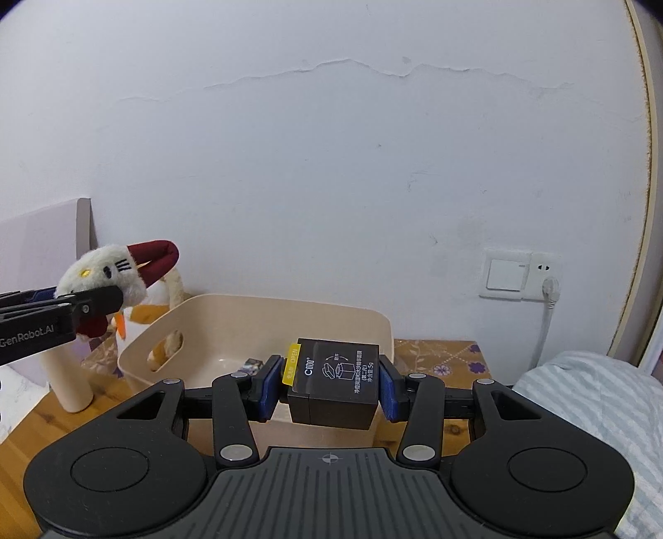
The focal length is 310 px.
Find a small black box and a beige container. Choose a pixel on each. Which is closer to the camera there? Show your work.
Small black box: pixel (334, 384), depth ≈ 11.8 cm
Beige container: pixel (344, 317), depth ≈ 40.6 cm
Depths: 11.8 < 40.6
Closer to the camera: small black box
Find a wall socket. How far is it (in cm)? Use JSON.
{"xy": [520, 275], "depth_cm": 46.5}
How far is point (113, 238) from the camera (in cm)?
54.3
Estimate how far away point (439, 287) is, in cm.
50.1
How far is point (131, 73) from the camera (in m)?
0.395
